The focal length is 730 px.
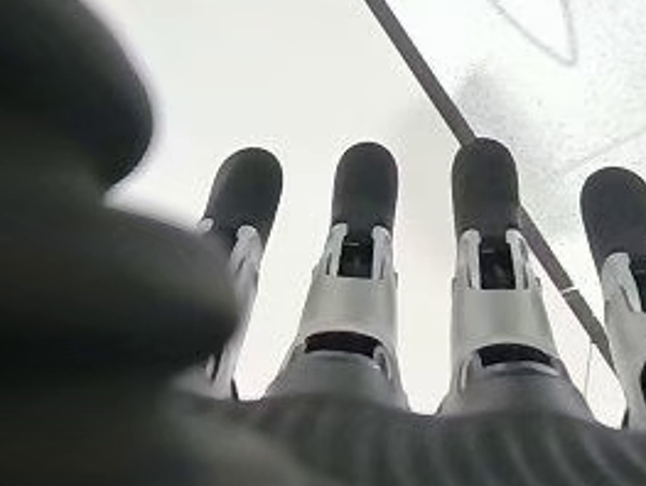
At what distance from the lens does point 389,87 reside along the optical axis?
1.557 feet

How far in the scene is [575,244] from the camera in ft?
1.994

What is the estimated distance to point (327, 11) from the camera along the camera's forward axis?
454 mm

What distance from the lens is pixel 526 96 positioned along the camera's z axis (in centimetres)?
58.0

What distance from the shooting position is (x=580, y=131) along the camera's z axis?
574 mm

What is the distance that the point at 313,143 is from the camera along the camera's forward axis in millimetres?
374

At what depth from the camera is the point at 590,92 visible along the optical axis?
0.559 meters

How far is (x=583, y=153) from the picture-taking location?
1.908ft

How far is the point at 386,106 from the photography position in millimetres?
458
